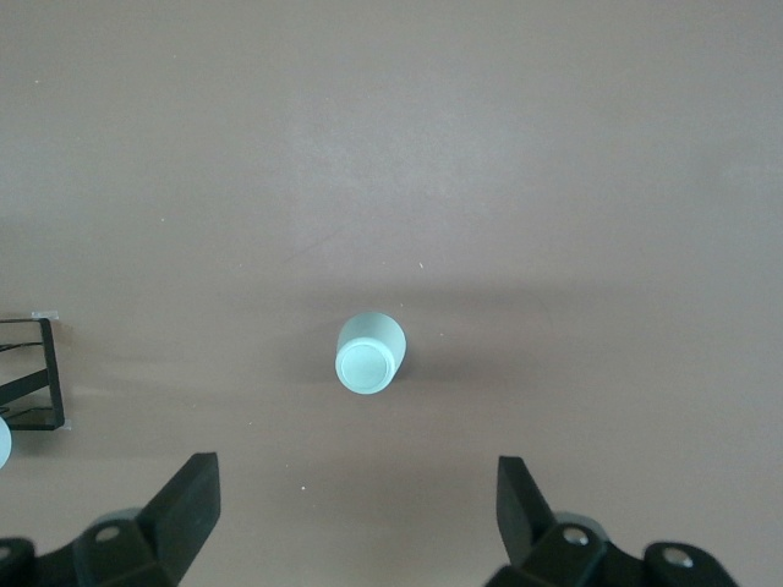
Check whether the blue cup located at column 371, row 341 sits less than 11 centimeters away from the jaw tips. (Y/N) N
